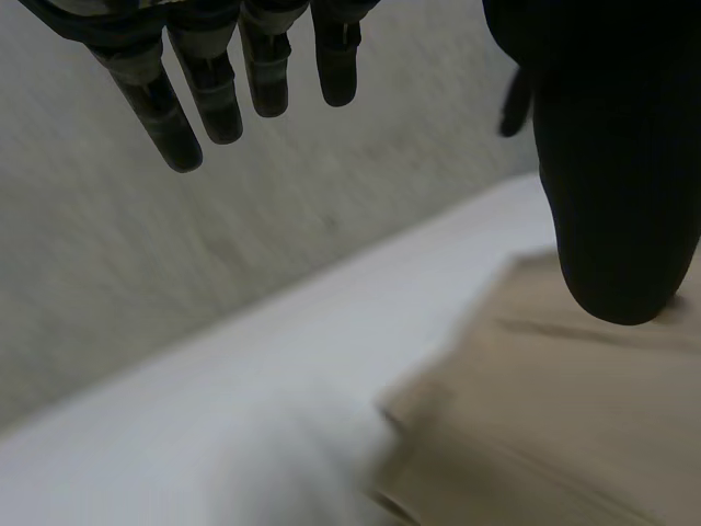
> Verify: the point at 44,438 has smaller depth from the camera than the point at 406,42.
Yes
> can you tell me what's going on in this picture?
black robotic fingers hang over a white surface with a tan, flat-sided object on it, next to a speckled grey area.
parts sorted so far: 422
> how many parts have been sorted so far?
422 parts
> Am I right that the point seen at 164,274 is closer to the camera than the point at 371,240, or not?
Yes
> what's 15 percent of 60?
it's 9
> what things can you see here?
black robot fingers, a white surface, a tan object, a grey surface
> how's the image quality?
the background is pretty blurry, while the dark fingers up close are sharper.
